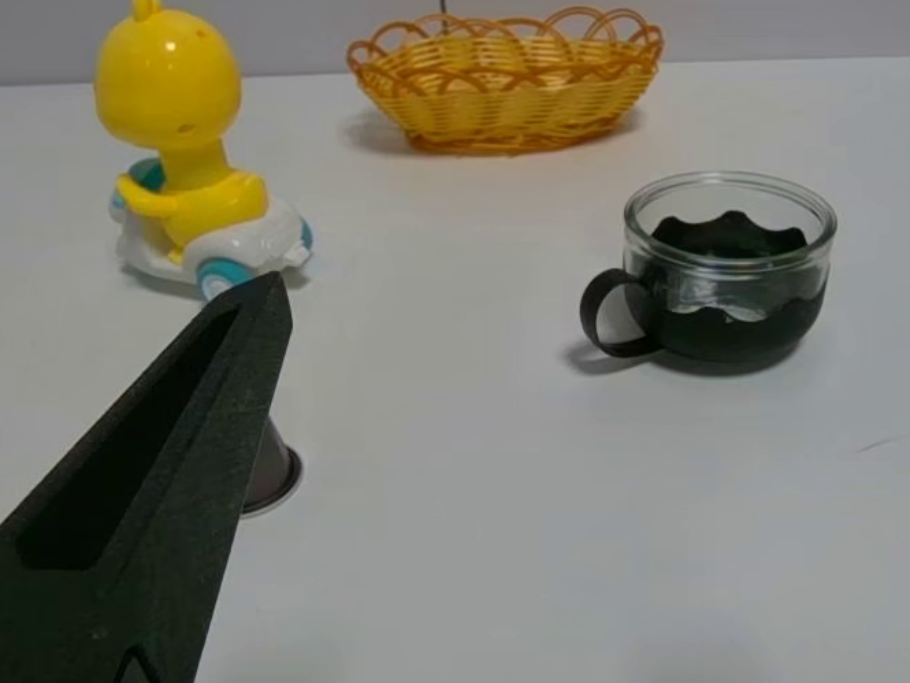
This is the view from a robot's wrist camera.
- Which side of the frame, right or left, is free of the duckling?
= right
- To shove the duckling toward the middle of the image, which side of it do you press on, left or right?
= left
